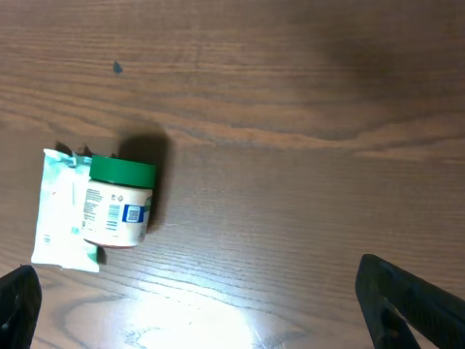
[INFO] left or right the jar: left
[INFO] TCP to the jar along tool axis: 0.193 m
